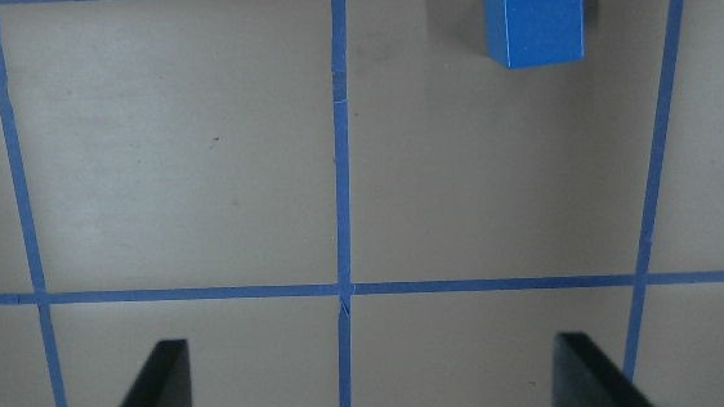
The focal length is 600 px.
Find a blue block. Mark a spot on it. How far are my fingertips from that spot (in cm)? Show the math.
Where the fingertips would meet: pixel (368, 353), depth ≈ 16.0 cm
Blue block: pixel (533, 18), depth ≈ 37.3 cm
Forward = object depth - fingertip depth = 37.3 - 16.0 = 21.3 cm
Right of the fingertips ≈ 11.8 cm
Down from the fingertips ≈ -13.0 cm
Straight-line distance = √(forward² + right² + down²) = √(21.3² + 11.8² + (-13.0)²) = 27.6 cm
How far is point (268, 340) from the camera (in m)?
0.49
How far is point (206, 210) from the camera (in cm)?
46.3
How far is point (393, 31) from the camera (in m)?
0.42
